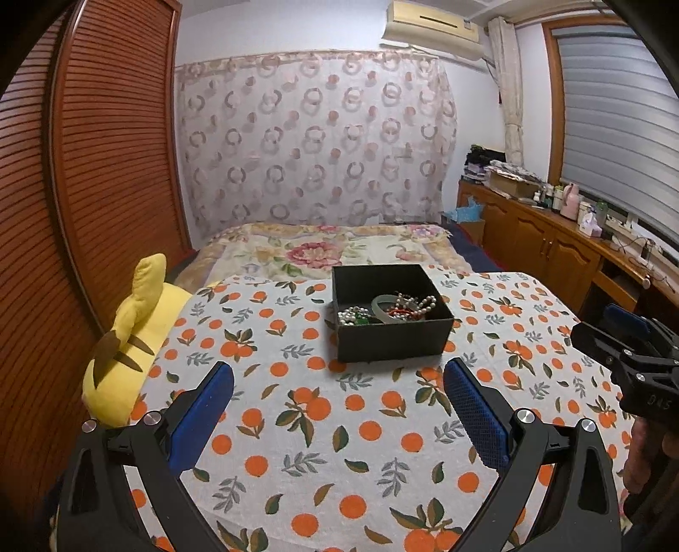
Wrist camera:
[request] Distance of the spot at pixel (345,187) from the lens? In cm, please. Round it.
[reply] 204 cm
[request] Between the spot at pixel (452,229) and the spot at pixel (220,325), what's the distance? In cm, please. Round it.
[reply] 147 cm
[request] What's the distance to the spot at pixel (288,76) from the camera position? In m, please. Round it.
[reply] 1.50 m
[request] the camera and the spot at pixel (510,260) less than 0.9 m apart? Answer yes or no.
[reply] No
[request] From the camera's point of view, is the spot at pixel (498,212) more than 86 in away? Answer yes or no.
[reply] No
